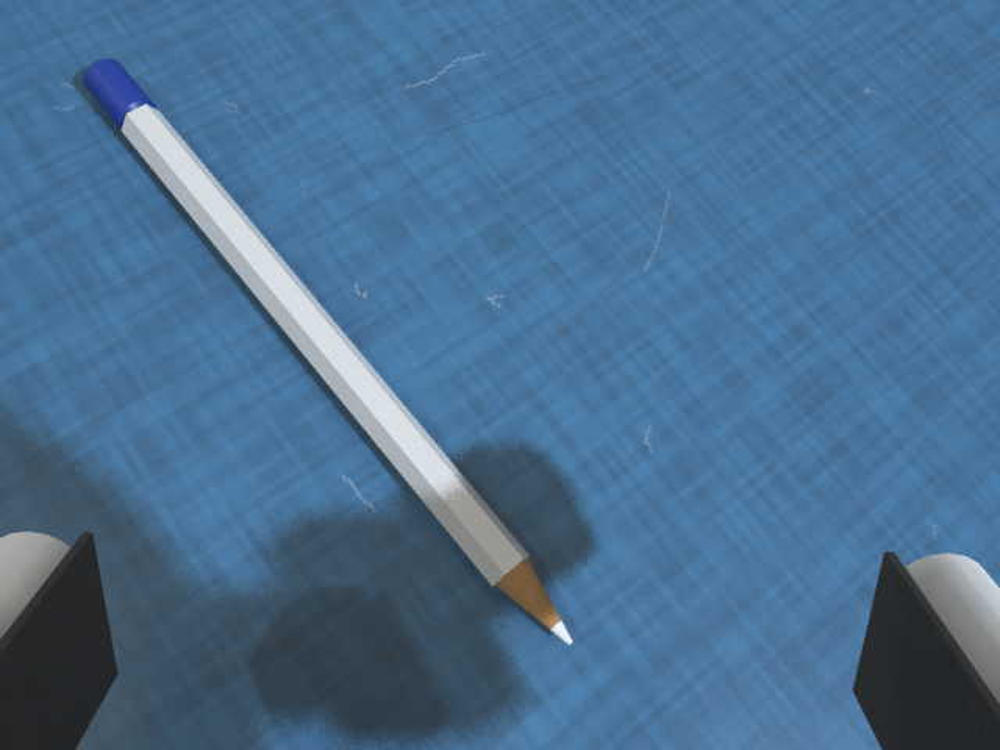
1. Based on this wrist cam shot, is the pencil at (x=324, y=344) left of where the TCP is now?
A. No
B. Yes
B. Yes
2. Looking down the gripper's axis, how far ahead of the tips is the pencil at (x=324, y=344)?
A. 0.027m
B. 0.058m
B. 0.058m
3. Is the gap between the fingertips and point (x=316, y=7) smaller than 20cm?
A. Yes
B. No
A. Yes
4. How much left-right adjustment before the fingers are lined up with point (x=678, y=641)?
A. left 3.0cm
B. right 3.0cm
B. right 3.0cm
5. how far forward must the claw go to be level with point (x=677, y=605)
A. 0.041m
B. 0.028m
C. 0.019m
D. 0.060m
A. 0.041m
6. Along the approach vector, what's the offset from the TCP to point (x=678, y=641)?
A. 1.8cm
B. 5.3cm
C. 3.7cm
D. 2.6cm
C. 3.7cm
